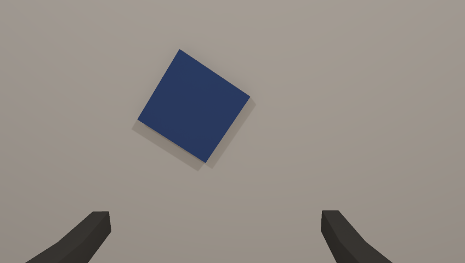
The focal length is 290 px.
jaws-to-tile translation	Left: 2 cm; up: 4 cm; forward: 6 cm.
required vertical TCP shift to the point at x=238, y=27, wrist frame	Up: 8 cm.
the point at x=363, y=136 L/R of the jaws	Right.
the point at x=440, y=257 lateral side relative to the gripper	Right.
